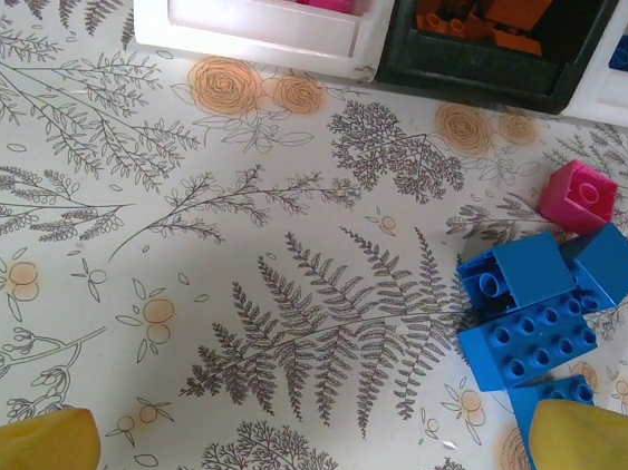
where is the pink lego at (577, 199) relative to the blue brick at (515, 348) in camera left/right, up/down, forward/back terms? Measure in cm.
5.6 cm to the right, then 7.8 cm up, then 4.0 cm forward

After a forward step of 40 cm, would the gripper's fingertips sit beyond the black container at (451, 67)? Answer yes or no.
yes

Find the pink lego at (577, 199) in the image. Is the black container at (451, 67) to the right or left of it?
left

